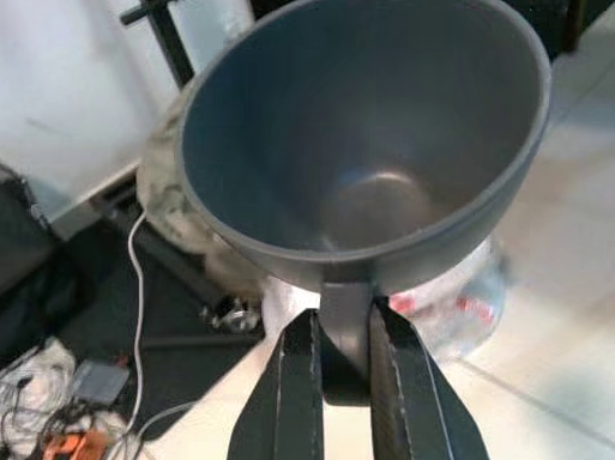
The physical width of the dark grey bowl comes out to eight centimetres.
